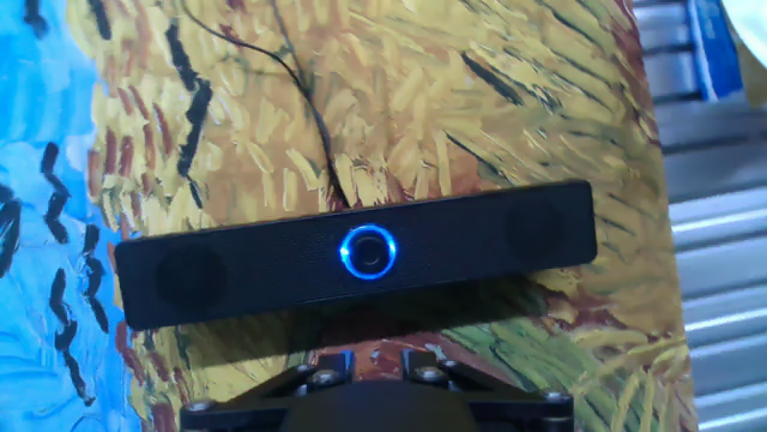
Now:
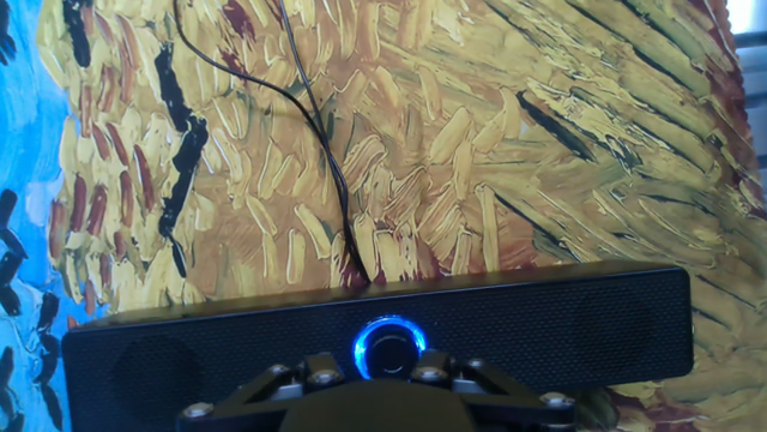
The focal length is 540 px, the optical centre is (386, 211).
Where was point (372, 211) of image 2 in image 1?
[349, 151]
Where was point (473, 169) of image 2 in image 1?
[429, 115]
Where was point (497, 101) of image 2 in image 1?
[445, 59]
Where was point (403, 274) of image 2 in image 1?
[376, 200]
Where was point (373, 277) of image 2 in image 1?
[352, 204]
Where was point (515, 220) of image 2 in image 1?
[464, 155]
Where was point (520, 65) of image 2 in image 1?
[463, 29]
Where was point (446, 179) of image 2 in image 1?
[407, 124]
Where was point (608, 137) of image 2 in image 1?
[534, 86]
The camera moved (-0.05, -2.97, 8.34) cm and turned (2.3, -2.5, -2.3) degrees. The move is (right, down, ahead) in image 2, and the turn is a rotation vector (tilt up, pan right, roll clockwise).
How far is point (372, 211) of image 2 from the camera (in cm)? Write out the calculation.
Same point in image 1: (349, 151)
Lens distortion: small
Corrected for the turn = (349, 151) rotated by (-2.3, 2.5, 2.3) degrees = (375, 172)
Parallax in y = 172 - 211 = -39 px
Pixels from centre = 172 - 211 = -39 px
Depth = (focal length * move down - pixels from centre * move ahead) / parallax = (540 * (-2.97) - (-39) * 8.34) / (-39) = (-1603.8 - (-325.26)) / (-39) = -1278.54 / (-39) = 32.8 cm
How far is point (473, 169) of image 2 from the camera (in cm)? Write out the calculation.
Same point in image 1: (429, 115)
Lens distortion: small
Corrected for the turn = (429, 115) rotated by (-2.3, 2.5, 2.3) degrees = (456, 139)
Parallax in y = 139 - 169 = -30 px
Pixels from centre = 139 - 211 = -72 px
Depth = (focal length * move down - pixels from centre * move ahead) / parallax = (540 * (-2.97) - (-72) * 8.34) / (-30) = (-1603.8 - (-600.48)) / (-30) = -1003.32 / (-30) = 33.4 cm
